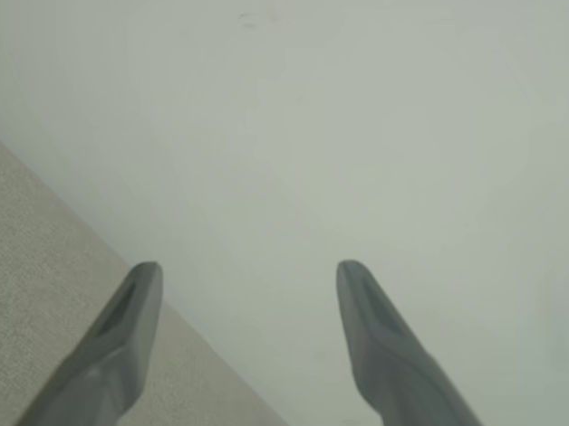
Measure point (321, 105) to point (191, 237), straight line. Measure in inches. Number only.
10.2
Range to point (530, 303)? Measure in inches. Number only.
32.6
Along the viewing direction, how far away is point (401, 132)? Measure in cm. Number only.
63.4
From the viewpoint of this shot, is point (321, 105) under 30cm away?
no
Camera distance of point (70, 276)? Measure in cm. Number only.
34.8
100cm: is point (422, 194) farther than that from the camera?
no
